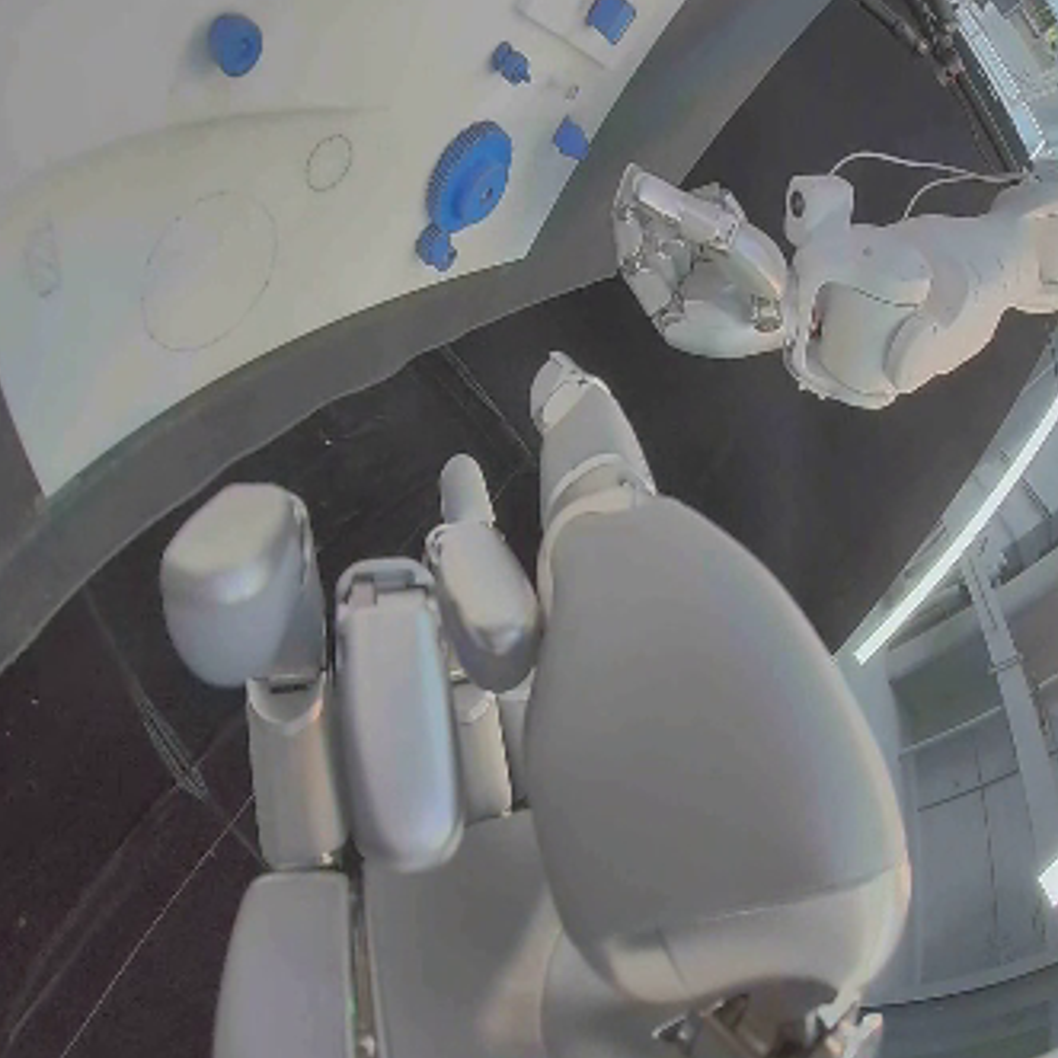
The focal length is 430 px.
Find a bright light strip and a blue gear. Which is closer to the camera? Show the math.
Bright light strip: at (934, 573), depth ≈ 183.2 cm
Blue gear: at (471, 180), depth ≈ 20.8 cm
Compare the depths: 20.8 < 183.2
Answer: blue gear
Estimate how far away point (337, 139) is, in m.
0.131
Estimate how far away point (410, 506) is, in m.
0.809
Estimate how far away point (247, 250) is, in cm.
13.1
